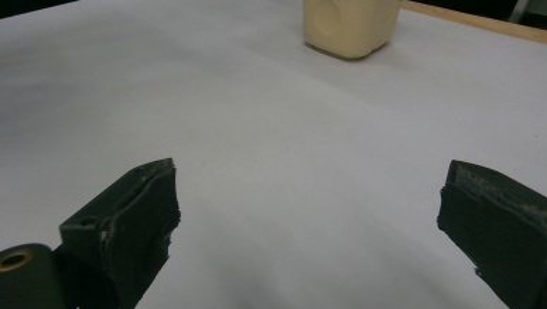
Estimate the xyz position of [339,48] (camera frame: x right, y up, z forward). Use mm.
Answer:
(67, 107, 310)

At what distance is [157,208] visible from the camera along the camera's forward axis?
78 mm

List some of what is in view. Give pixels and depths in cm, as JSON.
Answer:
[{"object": "cream cup", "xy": [349, 16], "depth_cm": 28.3}]

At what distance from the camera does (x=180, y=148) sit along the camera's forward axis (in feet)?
0.771

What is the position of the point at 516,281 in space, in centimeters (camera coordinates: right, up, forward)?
(5.4, -2.8, 6.6)

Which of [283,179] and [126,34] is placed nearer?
[283,179]

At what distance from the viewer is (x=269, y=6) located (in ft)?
1.458

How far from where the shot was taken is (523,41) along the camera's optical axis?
0.335m

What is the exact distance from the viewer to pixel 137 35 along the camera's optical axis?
0.388m

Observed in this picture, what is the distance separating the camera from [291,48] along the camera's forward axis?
34.5 centimetres

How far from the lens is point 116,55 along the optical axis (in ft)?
1.155

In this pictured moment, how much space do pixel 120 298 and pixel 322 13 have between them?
0.992 ft

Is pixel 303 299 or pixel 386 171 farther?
pixel 386 171

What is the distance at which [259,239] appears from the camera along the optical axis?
17.7cm

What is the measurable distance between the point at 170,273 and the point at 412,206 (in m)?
0.146

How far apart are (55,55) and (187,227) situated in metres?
0.311

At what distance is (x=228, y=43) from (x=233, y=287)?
288mm

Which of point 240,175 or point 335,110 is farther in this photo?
point 335,110
